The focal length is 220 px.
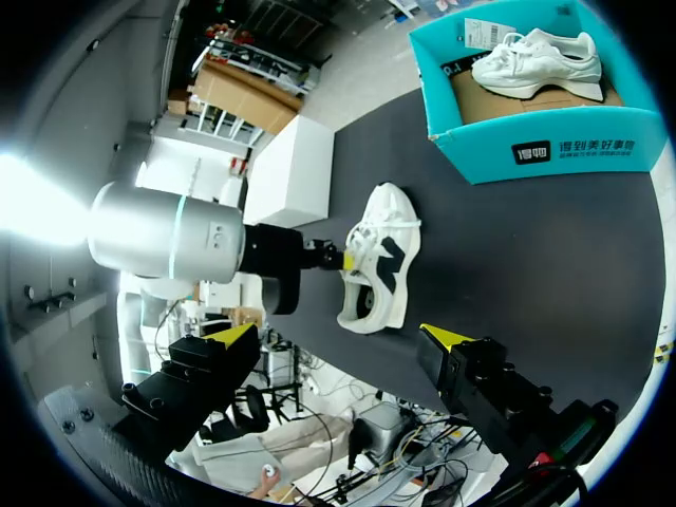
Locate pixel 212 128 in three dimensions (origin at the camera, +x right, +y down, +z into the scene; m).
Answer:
(-2.845, -2.720, 3.944)

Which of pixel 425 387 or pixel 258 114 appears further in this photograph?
pixel 258 114

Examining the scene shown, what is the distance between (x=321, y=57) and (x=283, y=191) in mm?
3651

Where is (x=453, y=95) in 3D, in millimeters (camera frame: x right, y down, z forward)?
(232, -308, 328)

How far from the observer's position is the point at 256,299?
307.5 centimetres

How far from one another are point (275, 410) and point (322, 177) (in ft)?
8.166

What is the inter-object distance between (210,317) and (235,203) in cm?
343.2

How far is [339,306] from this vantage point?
0.546 meters

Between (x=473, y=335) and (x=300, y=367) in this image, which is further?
(x=300, y=367)

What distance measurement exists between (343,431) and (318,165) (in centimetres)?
160.3

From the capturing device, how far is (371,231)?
387mm

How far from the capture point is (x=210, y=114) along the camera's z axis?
3592 mm

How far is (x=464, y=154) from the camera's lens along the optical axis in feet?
0.802

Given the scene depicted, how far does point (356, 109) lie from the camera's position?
1877mm

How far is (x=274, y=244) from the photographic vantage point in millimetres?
263

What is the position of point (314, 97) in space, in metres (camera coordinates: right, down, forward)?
(-0.346, -2.148, 2.652)

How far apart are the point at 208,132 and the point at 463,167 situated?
5.359m

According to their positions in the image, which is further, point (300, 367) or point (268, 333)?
point (268, 333)

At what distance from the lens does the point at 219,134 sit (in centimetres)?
405.7

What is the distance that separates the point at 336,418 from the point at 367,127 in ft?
5.720

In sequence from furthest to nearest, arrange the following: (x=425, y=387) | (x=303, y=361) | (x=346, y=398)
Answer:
1. (x=303, y=361)
2. (x=346, y=398)
3. (x=425, y=387)

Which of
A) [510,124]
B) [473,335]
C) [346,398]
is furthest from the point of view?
[346,398]

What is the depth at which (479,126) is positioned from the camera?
181mm
